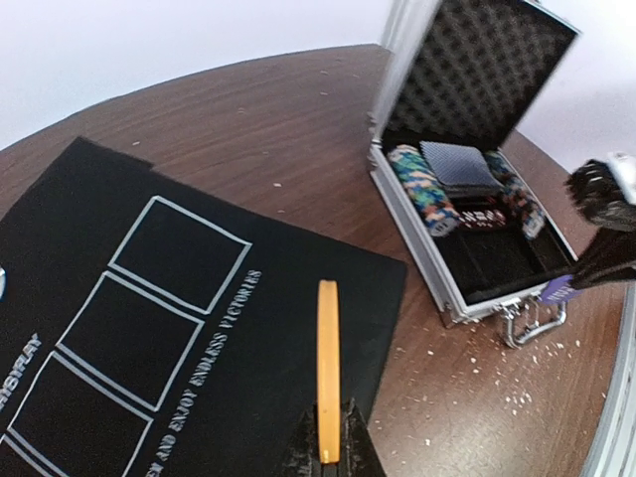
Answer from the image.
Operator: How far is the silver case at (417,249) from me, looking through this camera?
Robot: From the lens, the silver case at (417,249) is about 29.6 cm away.
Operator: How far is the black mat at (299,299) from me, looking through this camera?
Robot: From the lens, the black mat at (299,299) is about 24.5 cm away.
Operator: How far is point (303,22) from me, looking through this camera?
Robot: From the lens, point (303,22) is about 52.7 cm away.
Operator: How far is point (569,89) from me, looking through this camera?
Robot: From the lens, point (569,89) is about 48.2 cm away.
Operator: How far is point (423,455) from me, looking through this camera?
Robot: From the lens, point (423,455) is about 20.0 cm away.
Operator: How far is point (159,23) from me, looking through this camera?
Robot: From the lens, point (159,23) is about 35.7 cm away.
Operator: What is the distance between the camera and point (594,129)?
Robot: In this image, the depth of point (594,129) is roughly 47.4 cm.
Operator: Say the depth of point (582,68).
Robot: The depth at point (582,68) is 44.3 cm.
